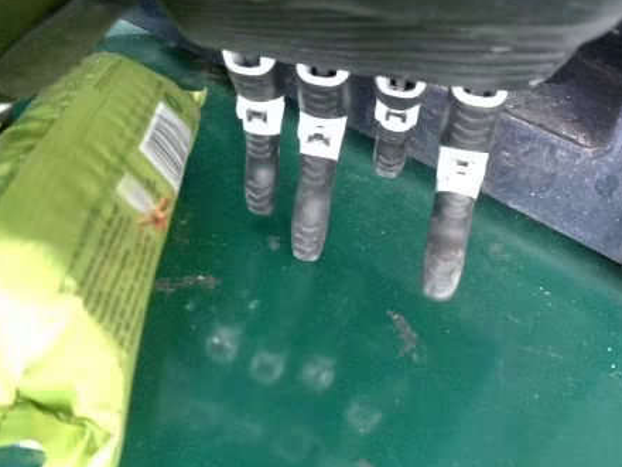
Depth check: is point column 566, row 184 in front of point column 246, row 374 from the camera's point of view? True or false? False.
which is deeper point column 414, row 261 or point column 166, row 408
Answer in a sentence. Point column 414, row 261 is deeper.
Need depth of point column 392, row 426 from the camera. (Unit: mm) Tell me briefly. Maybe 131 millimeters.
At what distance from the camera does point column 615, row 143 appear (mm)? Answer in a sentence. I'd estimate 183 millimeters.
I'd like to know the distance between point column 615, row 143 and point column 414, row 261. (Unit: mm) Tell me briefly. About 93 millimeters apart.
Give me the range from the camera to point column 421, row 464. (Unit: mm) Answer in a sentence. It's about 123 millimeters away.
